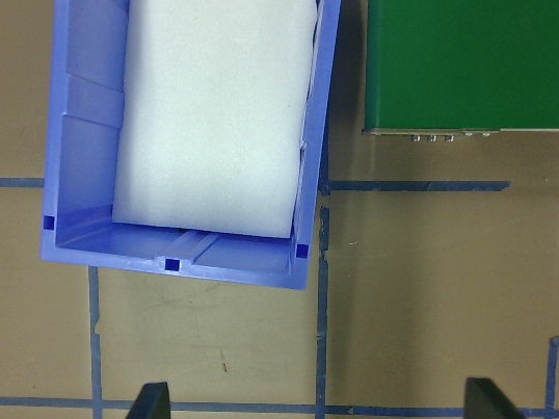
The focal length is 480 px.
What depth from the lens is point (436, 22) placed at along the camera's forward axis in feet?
1.312

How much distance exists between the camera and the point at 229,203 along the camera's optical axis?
1.504ft

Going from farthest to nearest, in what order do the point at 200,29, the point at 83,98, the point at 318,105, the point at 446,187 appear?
the point at 446,187 > the point at 200,29 > the point at 83,98 > the point at 318,105

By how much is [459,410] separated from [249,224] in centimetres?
29.6

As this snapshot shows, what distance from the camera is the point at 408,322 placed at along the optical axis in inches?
19.47

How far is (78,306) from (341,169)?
31.2cm

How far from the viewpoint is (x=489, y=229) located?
18.97 inches

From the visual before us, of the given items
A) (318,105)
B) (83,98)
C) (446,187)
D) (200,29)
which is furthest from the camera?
(446,187)

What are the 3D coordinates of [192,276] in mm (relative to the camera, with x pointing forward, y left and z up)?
(359, 65, -50)

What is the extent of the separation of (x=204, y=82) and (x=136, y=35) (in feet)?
0.246

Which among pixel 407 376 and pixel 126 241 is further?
pixel 407 376

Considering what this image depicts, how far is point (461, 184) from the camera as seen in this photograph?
0.479m

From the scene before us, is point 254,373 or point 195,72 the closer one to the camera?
point 195,72

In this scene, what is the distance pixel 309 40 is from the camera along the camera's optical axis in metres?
0.443

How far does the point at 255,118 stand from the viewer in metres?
0.451

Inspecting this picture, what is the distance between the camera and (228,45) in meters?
0.445

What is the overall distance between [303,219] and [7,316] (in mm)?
364

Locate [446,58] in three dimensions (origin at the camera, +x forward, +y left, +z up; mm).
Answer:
(401, -138, 125)

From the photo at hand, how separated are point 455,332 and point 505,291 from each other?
0.065 meters

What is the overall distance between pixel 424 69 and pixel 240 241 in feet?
0.723

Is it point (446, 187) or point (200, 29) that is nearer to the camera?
point (200, 29)

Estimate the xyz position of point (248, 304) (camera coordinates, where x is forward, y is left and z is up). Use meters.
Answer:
(0.500, 0.032, -0.099)

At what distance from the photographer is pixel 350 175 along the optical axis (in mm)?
483
